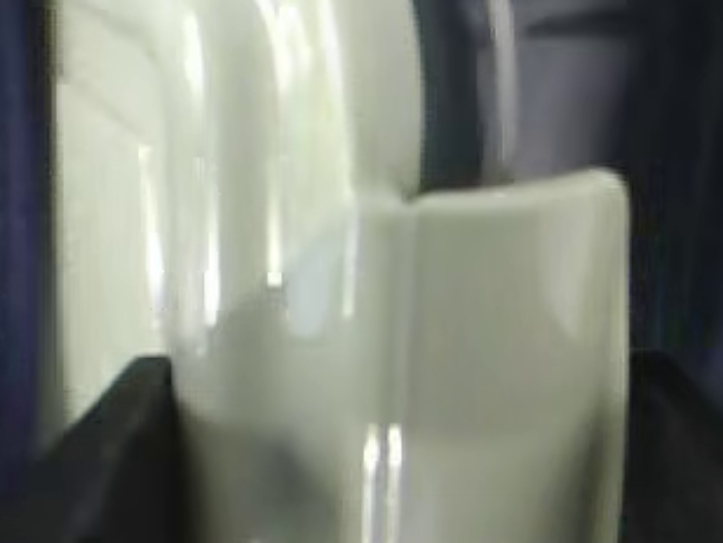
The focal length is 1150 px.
Q1. When you look at this picture and think about how far things are from the camera, which would you say is nearer, pixel (289, 200) or pixel (132, 106)?
A1. pixel (289, 200)

Q2. Range to pixel (177, 123)? Round it. Write numbers in words.
A2. ten centimetres

Q3. Pixel (177, 123) is how far from pixel (381, 252)? Round it. Write numbers in words.
A3. two centimetres

Q4. What distance separates pixel (153, 351) from the camera? Round it. Write numbers in words.
A4. twelve centimetres

Q5. How far is it from pixel (289, 200) over to pixel (198, 541)? Round it. Write numbers in words.
A5. four centimetres

Q6. In terms of distance to the camera, which is greater: pixel (381, 252) or pixel (198, 541)?
A6. pixel (198, 541)

Q7. Could you check if pixel (325, 64) is closer to the camera than 20 centimetres?
A7. yes

Q8. how far away is pixel (325, 64) from pixel (153, 351)
Round it. Write numbers in words.
A8. five centimetres

